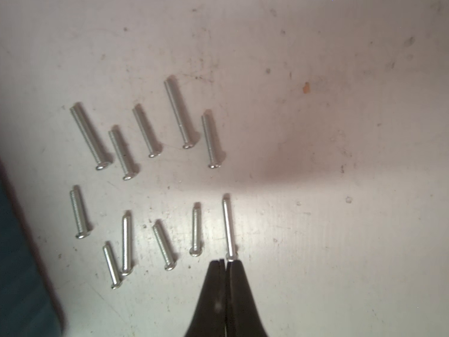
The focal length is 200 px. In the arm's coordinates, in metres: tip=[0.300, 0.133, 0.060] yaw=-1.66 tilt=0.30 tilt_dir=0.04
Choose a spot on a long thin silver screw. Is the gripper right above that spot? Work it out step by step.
Long thin silver screw: at (228, 227)
Going straight down, the gripper lands at: (236, 220)
Offset right in the image ≈ -0.006 m
Offset up in the image ≈ -0.005 m
Image right, in the arm's axes = (cos(yaw), sin(yaw)) = (cos(-1.66), sin(-1.66)) = (-0.089, -0.996)
Image up, in the arm's axes = (-sin(yaw), cos(yaw)) = (0.996, -0.089)
Move = offset right × image right + offset up × image up = -0.006 × (-0.089, -0.996) + (-0.005) × (0.996, -0.089) = (-0.004, 0.006) m
New position = tip + move = (0.300, 0.133) + (-0.004, 0.006) = (0.296, 0.139) m
Length of the move = √((-0.004)² + 0.006²) = 0.007 m
Lined up (within 0.02 m)? 0.007 < 0.02, so yes
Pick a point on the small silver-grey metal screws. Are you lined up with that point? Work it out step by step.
Small silver-grey metal screws: at (89, 136)
Going straight down, the gripper lands at: (236, 220)
Offset right in the image ≈ -0.099 m
Offset up in the image ≈ 0.056 m
Image right, in the arm's axes = (cos(yaw), sin(yaw)) = (cos(-1.66), sin(-1.66)) = (-0.089, -0.996)
Image up, in the arm's axes = (-sin(yaw), cos(yaw)) = (0.996, -0.089)
Move = offset right × image right + offset up × image up = -0.099 × (-0.089, -0.996) + 0.056 × (0.996, -0.089) = (0.065, 0.094) m
New position = tip + move = (0.300, 0.133) + (0.065, 0.094) = (0.365, 0.227) m
Length of the move = √(0.065² + 0.094²) = 0.114 m
Lined up (within 0.02 m)? 0.114 ≥ 0.02, so no
